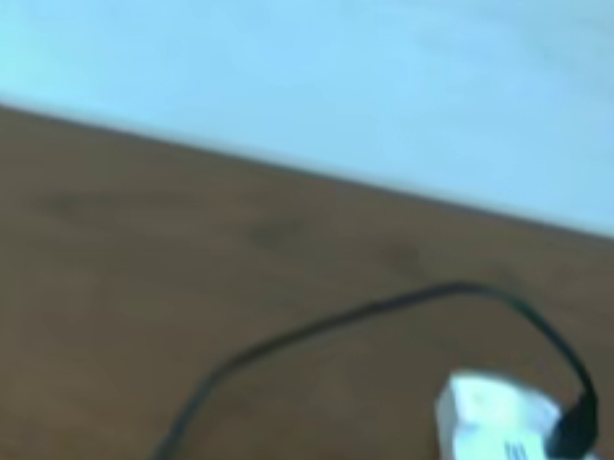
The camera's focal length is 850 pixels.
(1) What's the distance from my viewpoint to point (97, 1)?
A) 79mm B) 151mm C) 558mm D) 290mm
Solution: C
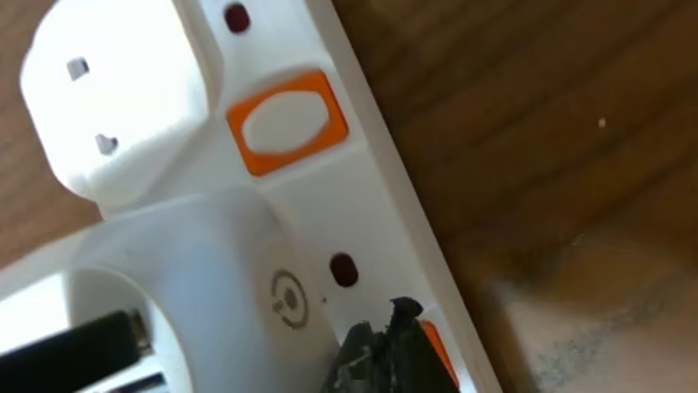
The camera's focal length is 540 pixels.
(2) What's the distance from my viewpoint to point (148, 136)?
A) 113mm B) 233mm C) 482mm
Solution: A
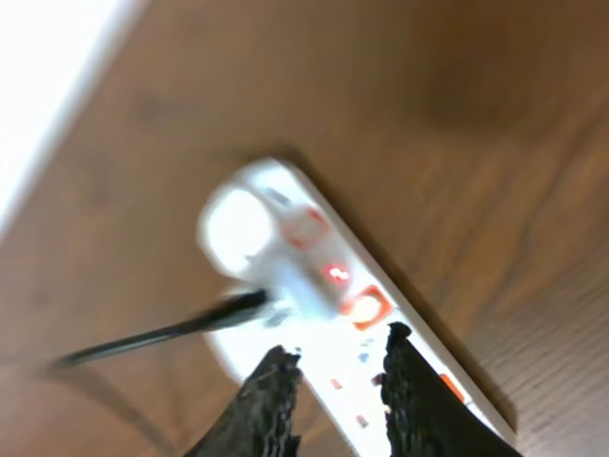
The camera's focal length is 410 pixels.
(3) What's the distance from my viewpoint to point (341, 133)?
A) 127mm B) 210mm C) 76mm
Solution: B
